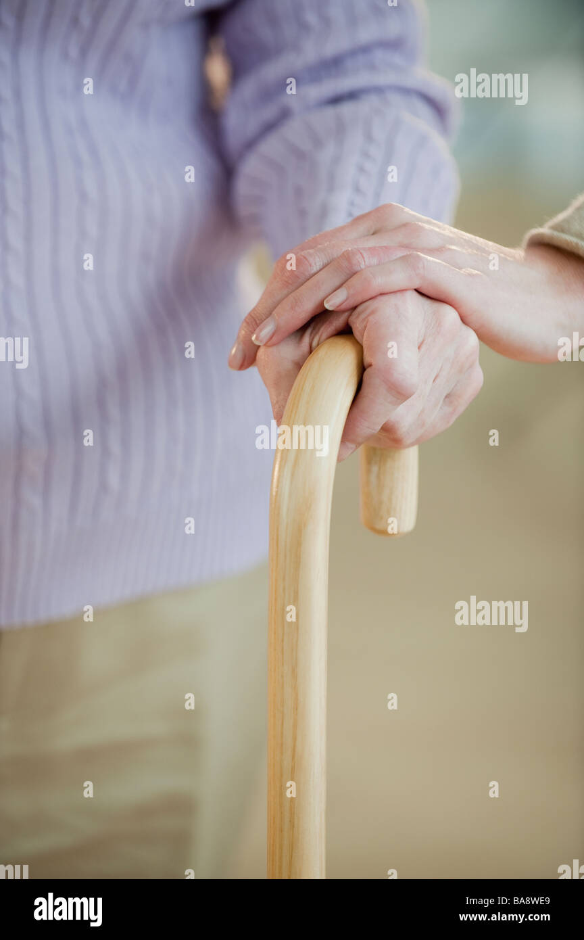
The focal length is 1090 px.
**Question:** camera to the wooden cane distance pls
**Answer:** approx. 17.2 inches

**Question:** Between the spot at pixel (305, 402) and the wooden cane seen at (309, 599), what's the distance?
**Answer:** approx. 3.2 inches

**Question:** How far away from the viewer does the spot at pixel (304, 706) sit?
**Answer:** approx. 17.1 inches

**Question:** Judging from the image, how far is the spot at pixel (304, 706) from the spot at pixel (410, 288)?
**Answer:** approx. 7.9 inches

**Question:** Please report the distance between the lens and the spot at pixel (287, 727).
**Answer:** approx. 17.2 inches

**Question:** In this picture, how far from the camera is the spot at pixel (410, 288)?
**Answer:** approx. 20.0 inches

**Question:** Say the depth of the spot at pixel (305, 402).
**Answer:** approx. 17.7 inches

